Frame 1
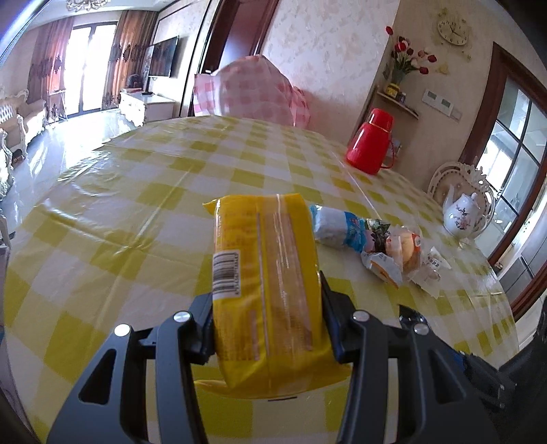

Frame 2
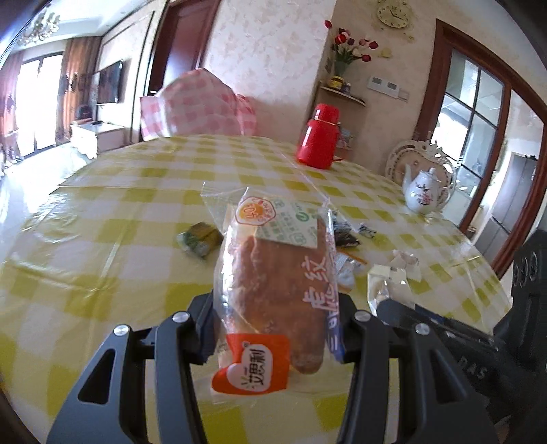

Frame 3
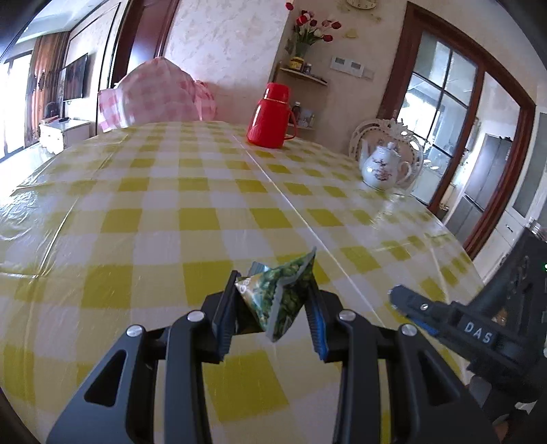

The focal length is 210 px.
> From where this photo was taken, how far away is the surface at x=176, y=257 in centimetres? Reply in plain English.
The depth is 21.9 centimetres.
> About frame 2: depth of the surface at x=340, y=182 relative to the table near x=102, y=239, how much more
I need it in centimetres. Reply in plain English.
Roughly 43.4 centimetres.
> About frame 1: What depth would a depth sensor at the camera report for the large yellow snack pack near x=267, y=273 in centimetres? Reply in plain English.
I'd say 8.8 centimetres.
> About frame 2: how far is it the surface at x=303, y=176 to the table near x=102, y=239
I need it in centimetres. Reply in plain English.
That's roughly 53.5 centimetres.
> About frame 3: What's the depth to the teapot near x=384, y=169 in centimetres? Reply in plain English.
Maybe 59.5 centimetres.
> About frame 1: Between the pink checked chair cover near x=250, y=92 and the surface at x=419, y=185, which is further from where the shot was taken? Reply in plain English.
The surface at x=419, y=185 is further.
